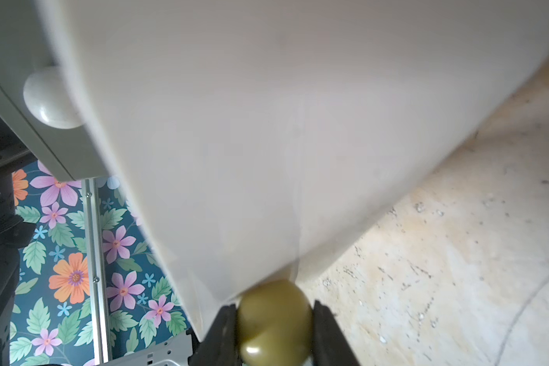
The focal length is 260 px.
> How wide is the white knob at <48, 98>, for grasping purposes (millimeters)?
22 millimeters
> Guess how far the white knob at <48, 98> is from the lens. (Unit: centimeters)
12.7 centimeters
